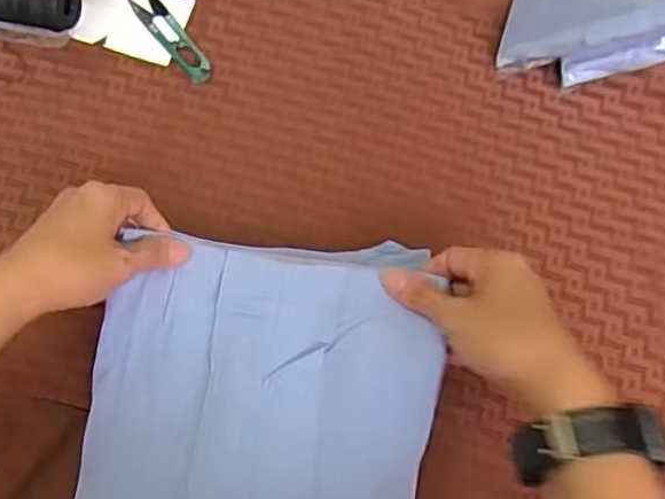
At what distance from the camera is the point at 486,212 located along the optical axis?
580 mm

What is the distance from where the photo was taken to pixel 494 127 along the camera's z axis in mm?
617

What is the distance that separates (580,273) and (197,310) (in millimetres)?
290

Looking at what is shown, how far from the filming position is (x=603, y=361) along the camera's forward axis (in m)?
0.545

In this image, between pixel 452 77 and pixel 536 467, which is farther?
pixel 452 77

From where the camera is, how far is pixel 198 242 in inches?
18.37

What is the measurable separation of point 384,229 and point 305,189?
6.7cm

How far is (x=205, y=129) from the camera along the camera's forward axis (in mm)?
562

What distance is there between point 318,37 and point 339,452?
1.167 feet

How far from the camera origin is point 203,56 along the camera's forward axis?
1.920 ft

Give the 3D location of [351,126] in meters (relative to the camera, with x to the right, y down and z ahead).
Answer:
(0.010, -0.096, 0.593)

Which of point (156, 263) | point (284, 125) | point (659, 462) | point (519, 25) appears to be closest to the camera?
point (659, 462)

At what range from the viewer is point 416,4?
65.9cm

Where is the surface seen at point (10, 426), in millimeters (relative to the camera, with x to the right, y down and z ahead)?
(-207, 114, 415)

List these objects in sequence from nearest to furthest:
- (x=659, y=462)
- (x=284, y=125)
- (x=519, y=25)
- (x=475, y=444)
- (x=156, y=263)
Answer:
(x=659, y=462) < (x=156, y=263) < (x=475, y=444) < (x=284, y=125) < (x=519, y=25)

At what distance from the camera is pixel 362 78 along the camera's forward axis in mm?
615

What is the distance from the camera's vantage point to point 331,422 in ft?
1.427

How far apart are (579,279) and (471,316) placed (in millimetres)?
179

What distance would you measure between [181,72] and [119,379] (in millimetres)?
272

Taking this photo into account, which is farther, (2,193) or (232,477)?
(2,193)

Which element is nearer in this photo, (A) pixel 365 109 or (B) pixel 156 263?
(B) pixel 156 263

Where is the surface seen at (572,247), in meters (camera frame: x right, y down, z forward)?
(0.171, 0.002, 0.583)

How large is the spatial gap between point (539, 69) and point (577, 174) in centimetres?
10.0
